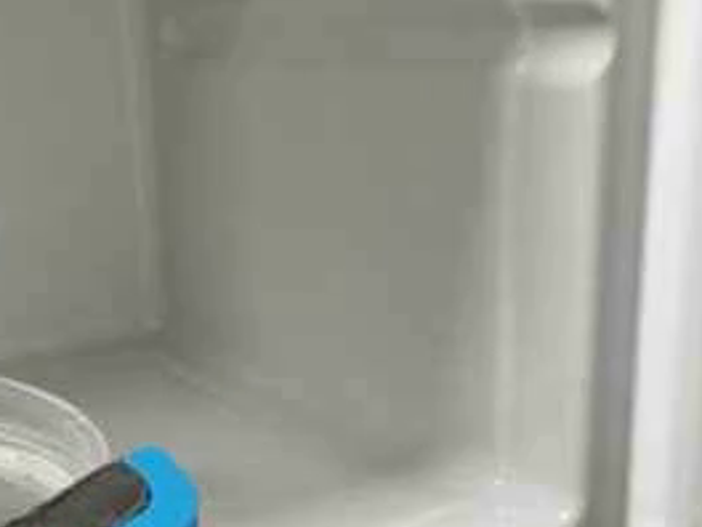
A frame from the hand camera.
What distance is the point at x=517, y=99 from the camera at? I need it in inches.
In this image, the depth of the point at x=517, y=99 is roughly 13.4 in.
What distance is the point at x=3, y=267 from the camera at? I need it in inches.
In this image, the depth of the point at x=3, y=267 is roughly 19.4 in.
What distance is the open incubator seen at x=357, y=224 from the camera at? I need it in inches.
In this image, the depth of the open incubator seen at x=357, y=224 is roughly 16.0 in.
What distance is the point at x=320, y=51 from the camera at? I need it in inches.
In this image, the depth of the point at x=320, y=51 is roughly 16.3 in.
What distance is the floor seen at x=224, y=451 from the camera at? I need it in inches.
In this image, the depth of the floor seen at x=224, y=451 is roughly 16.2 in.
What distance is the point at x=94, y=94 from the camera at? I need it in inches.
In this image, the depth of the point at x=94, y=94 is roughly 19.6 in.
